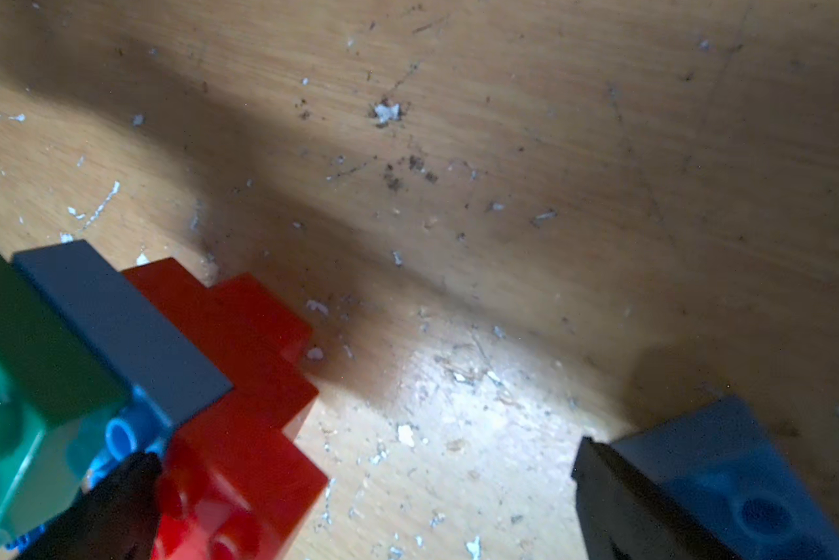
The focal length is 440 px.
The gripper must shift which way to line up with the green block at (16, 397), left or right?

left

